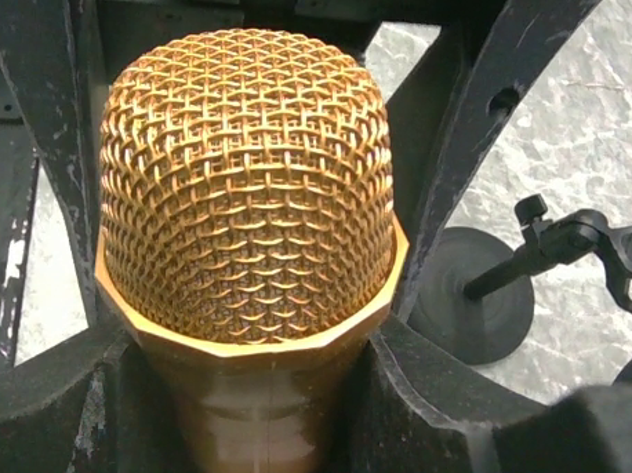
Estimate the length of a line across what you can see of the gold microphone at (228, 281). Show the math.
Physical span ≈ 4.6 cm
Edges: (96, 277), (393, 288)
Span in pixels = √((393 - 96)² + (288 - 277)²) = 297 px
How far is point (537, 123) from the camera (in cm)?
56.5
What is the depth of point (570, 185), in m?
0.55
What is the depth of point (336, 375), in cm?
8.8
